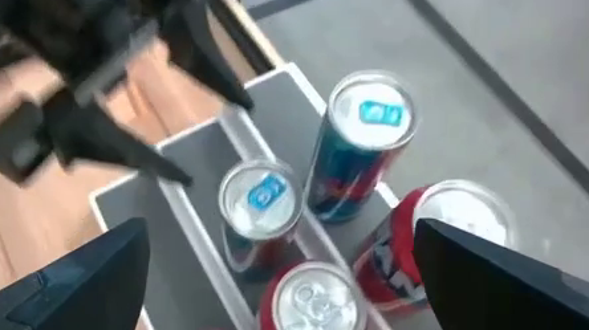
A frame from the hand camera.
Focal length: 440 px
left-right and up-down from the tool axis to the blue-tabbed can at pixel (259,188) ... left: 0.007 m, down: 0.049 m
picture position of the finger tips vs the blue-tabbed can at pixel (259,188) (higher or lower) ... lower
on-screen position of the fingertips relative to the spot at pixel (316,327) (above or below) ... above
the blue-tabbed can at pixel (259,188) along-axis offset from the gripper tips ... 0.149 m
